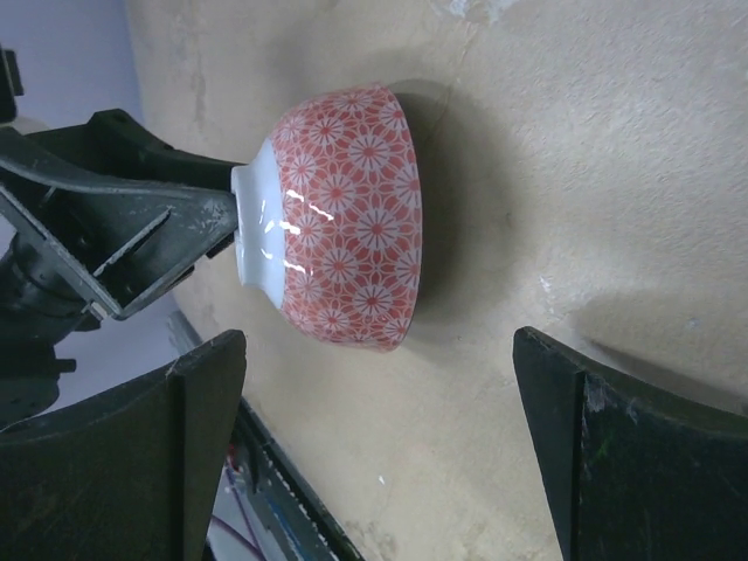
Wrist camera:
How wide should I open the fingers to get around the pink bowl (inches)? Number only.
1.9
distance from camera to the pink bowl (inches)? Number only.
6.1
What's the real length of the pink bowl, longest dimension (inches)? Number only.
3.8
